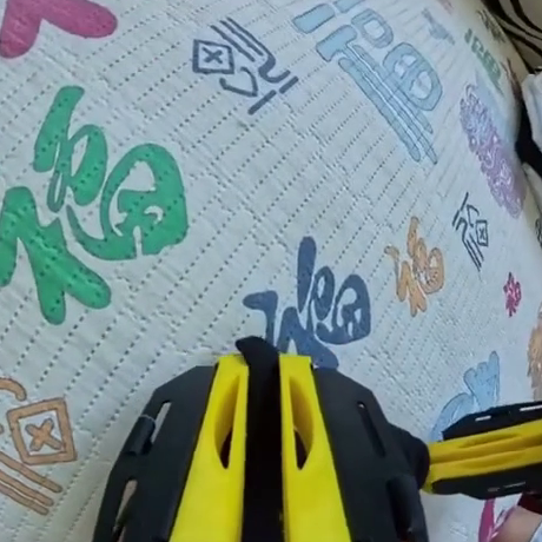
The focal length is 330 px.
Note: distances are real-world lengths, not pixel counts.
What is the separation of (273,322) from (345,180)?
104 millimetres

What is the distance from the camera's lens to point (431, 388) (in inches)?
9.39

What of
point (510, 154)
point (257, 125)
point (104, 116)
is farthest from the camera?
point (510, 154)

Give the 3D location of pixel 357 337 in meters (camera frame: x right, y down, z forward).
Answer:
(0.056, 0.041, 0.204)

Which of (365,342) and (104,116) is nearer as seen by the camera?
(104,116)

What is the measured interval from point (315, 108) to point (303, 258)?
0.335 ft

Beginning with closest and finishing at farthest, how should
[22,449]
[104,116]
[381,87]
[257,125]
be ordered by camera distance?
[22,449] → [104,116] → [257,125] → [381,87]

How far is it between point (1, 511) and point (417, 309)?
298 mm

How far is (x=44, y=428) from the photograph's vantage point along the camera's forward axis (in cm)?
12.2

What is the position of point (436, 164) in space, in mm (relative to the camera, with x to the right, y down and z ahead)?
(140, -97, 264)

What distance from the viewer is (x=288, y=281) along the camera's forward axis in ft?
0.61

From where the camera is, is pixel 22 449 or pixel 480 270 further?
pixel 480 270

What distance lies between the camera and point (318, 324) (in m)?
0.19

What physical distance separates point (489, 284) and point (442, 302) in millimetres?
91

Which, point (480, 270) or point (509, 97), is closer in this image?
point (480, 270)

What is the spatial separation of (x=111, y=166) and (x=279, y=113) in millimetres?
103

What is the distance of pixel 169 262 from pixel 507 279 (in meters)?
0.34

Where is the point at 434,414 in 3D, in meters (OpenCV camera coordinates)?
(0.139, 0.113, 0.239)

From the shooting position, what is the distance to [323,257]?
197 millimetres

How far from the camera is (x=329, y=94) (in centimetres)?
21.6

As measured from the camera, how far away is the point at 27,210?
0.13 meters

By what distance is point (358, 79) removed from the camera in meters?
0.23

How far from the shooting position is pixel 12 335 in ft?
0.40
